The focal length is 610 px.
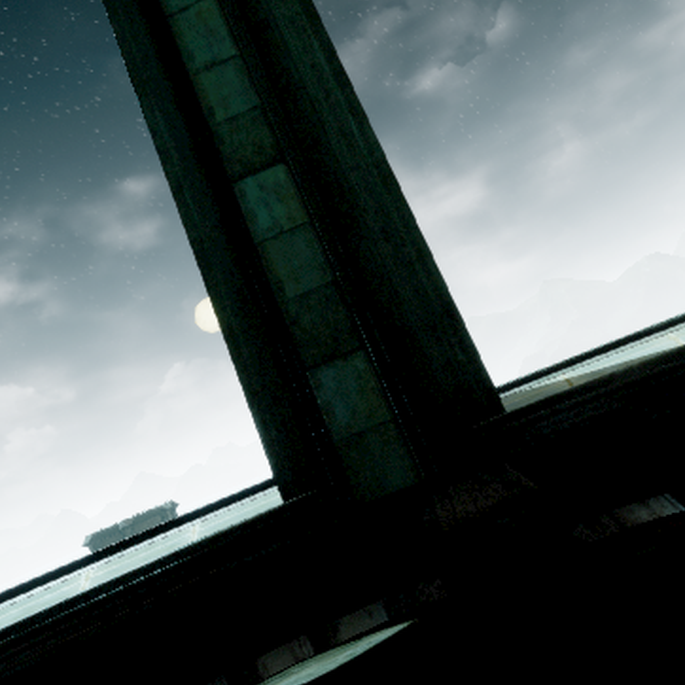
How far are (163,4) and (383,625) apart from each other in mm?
3712

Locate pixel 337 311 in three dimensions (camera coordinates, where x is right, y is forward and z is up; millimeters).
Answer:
(-41, 3352, 192)

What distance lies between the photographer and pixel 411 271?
3.64 meters

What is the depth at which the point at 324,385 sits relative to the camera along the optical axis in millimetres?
3325

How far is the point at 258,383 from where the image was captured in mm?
3646

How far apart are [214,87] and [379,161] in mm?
1126

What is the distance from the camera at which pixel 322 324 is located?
11.0ft

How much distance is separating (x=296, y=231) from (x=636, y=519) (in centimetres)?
220

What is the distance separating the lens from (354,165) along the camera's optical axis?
372 centimetres

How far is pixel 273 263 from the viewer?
3.41 m

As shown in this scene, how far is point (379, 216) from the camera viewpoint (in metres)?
3.68

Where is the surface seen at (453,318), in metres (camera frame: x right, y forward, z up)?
(0.64, 3.63, 0.16)

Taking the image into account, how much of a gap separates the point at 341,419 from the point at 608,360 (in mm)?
3160

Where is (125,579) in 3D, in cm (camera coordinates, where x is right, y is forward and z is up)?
(-115, 327, -121)

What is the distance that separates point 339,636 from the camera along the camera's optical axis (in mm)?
3047

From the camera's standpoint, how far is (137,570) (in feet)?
10.8
